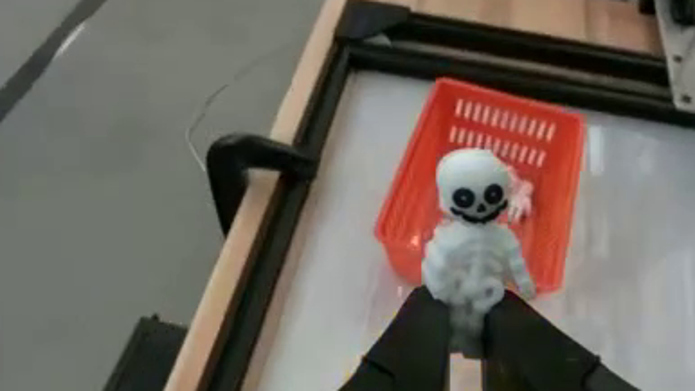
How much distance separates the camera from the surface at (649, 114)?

The camera is 47.1 cm from the surface at (649, 114).

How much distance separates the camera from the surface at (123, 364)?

The camera is 67.8 cm from the surface at (123, 364).

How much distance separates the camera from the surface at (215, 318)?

The camera is 35.9 cm from the surface at (215, 318).

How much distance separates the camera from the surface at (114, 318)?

The camera is 125.8 cm from the surface at (114, 318).

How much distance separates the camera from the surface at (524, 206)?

The camera is 40.4 cm from the surface at (524, 206).

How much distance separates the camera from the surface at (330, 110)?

The camera is 46.1 cm from the surface at (330, 110).

